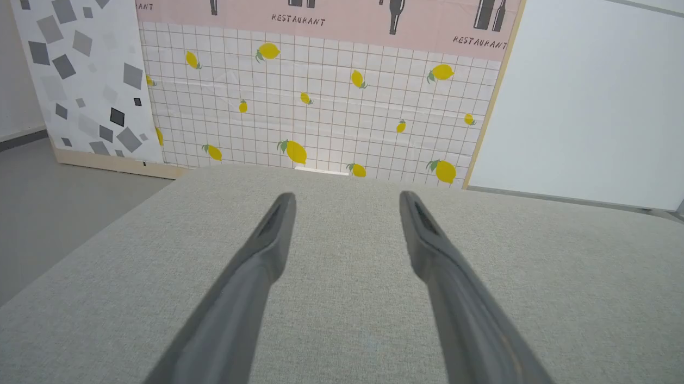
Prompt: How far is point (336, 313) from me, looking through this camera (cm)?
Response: 25.2 centimetres

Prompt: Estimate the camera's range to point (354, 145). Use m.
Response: 1.017 metres

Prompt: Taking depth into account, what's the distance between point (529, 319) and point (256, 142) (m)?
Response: 0.997 metres

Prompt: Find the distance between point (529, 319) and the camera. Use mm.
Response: 262 millimetres

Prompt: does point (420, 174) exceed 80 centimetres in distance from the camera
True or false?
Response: True

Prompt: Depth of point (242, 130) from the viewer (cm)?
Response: 102.3 centimetres

